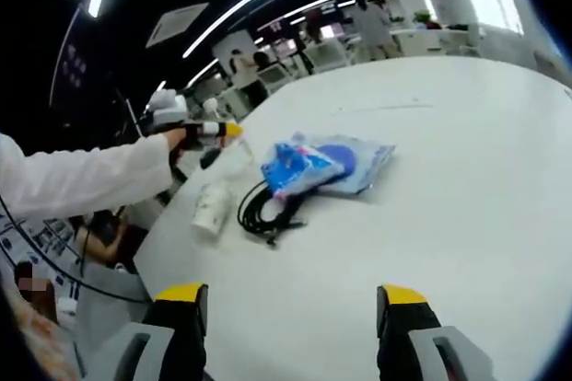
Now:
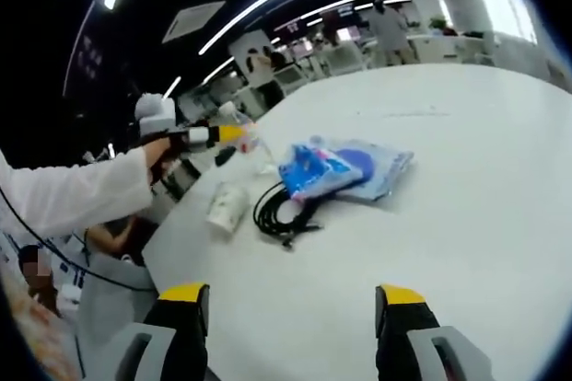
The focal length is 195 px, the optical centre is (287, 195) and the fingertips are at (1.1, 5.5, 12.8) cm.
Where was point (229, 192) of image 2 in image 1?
[212, 194]
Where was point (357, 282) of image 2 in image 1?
[344, 279]
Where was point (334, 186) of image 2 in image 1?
[315, 182]
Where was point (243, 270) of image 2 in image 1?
[230, 270]
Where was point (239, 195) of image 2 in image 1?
[223, 196]
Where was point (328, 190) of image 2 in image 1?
[309, 187]
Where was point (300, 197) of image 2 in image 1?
[282, 195]
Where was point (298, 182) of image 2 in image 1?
[281, 180]
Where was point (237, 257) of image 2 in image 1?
[224, 257]
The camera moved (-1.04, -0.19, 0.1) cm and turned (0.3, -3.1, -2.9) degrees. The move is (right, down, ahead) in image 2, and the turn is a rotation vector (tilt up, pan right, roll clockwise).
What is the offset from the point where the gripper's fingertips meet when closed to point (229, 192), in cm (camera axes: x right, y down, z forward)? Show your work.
In image 1: (212, 194)
Lens distortion: small
Without the rotation = (212, 194) rotated by (-0.3, 3.1, 2.9) degrees = (224, 192)
Parallax in x = 224 - 229 = -5 px, too small to triangulate
Depth by eye ≈ 33.0 cm
Right of the camera ≈ -10.2 cm
Down from the camera ≈ -0.4 cm
From the fingertips = (right, down, depth) - fingertips = (-10.2, -0.4, 33.0) - (1.1, 5.5, 12.8) = (-11.3, -5.9, 20.2) cm
Is that point where the fingertips would close? no
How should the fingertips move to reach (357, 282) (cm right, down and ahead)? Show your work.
In image 1: (344, 279)
Lens distortion: too large to triangulate
Depth by eye ≈ 18.1 cm
Right of the camera ≈ 7.3 cm
Down from the camera ≈ 9.1 cm
From the fingertips = (right, down, depth) - fingertips = (7.3, 9.1, 18.1) - (1.1, 5.5, 12.8) = (6.2, 3.6, 5.3) cm
Is that point where the fingertips would close? no
